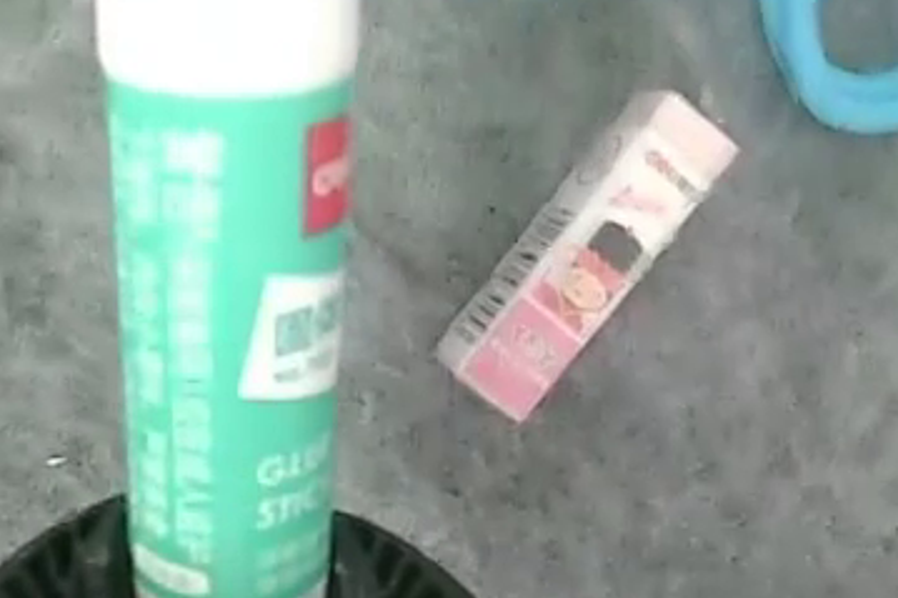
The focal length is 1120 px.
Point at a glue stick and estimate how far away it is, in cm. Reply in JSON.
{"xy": [226, 213], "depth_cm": 9.0}
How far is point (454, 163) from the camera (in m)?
0.198
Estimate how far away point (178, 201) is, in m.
0.091
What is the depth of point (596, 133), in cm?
20.0
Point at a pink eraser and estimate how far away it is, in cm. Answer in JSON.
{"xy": [586, 258], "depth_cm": 18.8}
